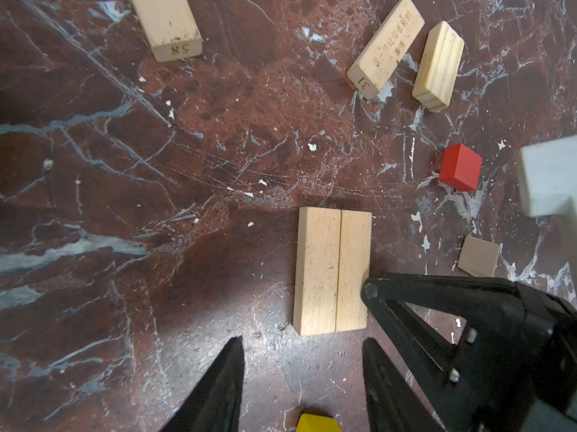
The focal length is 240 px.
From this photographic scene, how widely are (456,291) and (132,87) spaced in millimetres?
194

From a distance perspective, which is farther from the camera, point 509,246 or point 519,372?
point 509,246

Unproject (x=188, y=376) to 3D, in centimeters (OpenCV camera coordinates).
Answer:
(-5.6, 8.5, 14.3)

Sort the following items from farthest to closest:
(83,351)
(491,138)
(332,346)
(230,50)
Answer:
1. (491,138)
2. (332,346)
3. (230,50)
4. (83,351)

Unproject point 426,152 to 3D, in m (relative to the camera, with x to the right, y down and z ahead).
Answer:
(0.121, -0.052, 0.203)

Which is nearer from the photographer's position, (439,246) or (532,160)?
(532,160)

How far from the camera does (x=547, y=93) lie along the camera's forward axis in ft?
0.876

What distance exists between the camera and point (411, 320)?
152 mm

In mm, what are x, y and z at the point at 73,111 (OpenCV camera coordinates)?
(-104, -48, 126)

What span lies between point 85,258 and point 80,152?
0.049 meters

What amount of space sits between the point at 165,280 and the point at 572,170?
0.198m

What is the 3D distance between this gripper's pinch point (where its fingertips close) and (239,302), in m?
0.068

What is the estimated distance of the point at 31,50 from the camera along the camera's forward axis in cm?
12.1

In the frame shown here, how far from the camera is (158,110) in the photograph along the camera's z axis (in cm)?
13.8

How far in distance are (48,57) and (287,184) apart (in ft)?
0.424

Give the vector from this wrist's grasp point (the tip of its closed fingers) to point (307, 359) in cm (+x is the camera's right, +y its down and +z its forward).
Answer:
(0.7, 4.1, 7.2)

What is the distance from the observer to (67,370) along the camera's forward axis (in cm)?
12.6

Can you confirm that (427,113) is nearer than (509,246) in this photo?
Yes

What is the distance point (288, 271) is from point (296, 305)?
2.1 cm

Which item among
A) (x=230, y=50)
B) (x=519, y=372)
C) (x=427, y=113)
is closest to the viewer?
(x=519, y=372)

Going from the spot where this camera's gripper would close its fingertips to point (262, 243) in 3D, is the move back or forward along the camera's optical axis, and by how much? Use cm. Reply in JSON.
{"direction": "forward", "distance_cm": 6.2}

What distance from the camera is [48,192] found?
0.123 m

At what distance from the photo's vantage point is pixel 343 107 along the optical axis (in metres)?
0.176

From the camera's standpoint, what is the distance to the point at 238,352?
0.293 ft

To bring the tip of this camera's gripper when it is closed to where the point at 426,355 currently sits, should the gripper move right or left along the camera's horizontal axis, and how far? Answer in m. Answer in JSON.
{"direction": "right", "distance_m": 0.072}

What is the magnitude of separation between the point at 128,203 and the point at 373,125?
0.555 ft

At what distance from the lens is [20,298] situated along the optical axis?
4.73 inches
